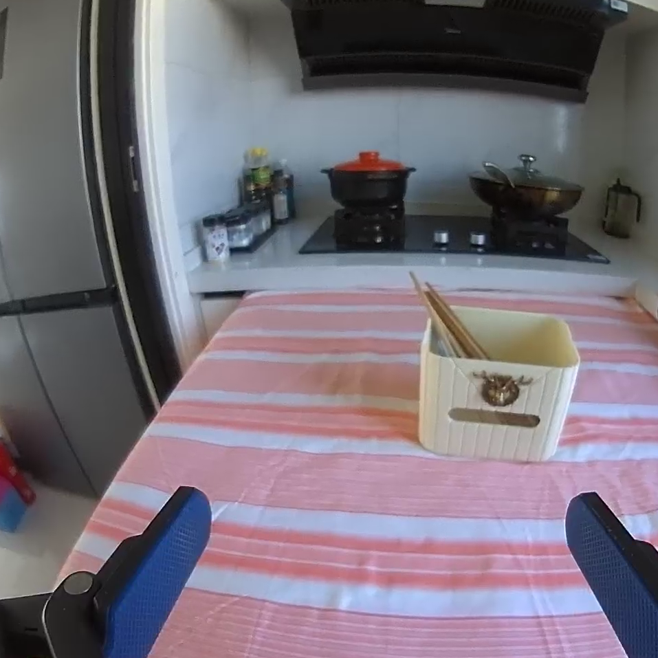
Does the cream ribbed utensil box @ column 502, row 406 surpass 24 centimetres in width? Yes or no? no
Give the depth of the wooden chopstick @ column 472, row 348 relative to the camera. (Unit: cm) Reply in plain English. Somewhere near 48.3 centimetres.
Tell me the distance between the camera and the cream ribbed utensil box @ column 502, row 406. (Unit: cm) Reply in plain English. 41.7 centimetres from the camera.
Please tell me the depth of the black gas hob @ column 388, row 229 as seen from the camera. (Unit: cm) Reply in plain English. About 105.2 centimetres from the camera.
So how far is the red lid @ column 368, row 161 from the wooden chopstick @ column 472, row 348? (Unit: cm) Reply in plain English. ~74.8 centimetres
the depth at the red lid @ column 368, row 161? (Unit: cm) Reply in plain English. Depth: 100.3 centimetres.
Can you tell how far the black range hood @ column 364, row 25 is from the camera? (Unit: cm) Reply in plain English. Approximately 87.8 centimetres.
